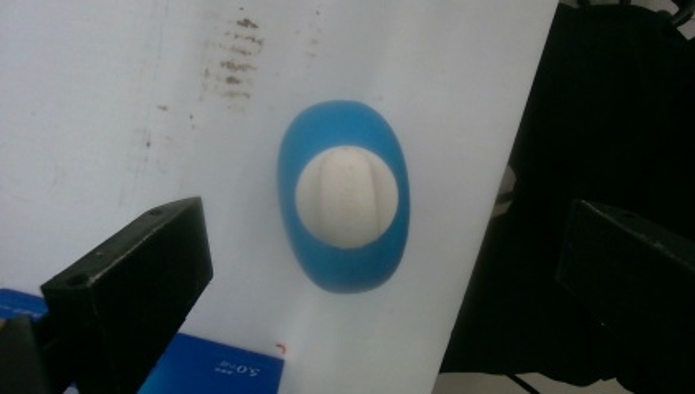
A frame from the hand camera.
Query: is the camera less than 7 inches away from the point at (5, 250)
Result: no
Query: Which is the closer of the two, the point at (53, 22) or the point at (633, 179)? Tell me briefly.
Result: That would be the point at (53, 22).
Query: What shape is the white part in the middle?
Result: It is round, with a raised ridge across it.
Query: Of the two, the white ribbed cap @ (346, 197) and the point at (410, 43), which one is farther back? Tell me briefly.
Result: It's the point at (410, 43).
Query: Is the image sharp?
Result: No, the image looks a little soft and grainy.
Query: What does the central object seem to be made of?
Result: Smooth plastic
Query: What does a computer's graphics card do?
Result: It processes and produces the images shown on the screen.
